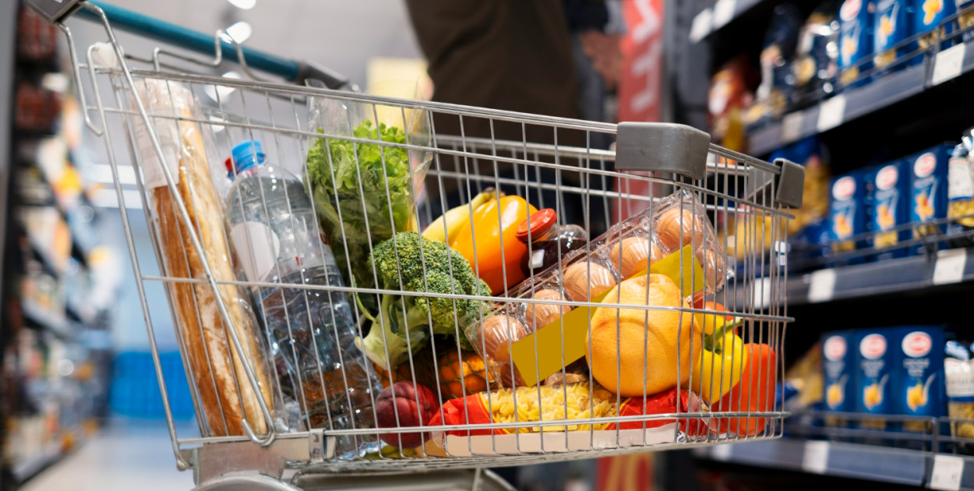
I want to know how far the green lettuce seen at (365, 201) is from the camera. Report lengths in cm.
94.2

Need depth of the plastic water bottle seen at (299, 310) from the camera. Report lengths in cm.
95.5

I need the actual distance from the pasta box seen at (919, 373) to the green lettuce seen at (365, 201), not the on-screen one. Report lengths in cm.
96.2

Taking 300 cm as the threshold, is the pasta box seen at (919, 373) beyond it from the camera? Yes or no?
no

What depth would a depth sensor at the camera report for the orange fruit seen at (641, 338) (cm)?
87.3

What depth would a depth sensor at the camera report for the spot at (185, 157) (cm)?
96.1

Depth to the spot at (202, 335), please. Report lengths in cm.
91.9

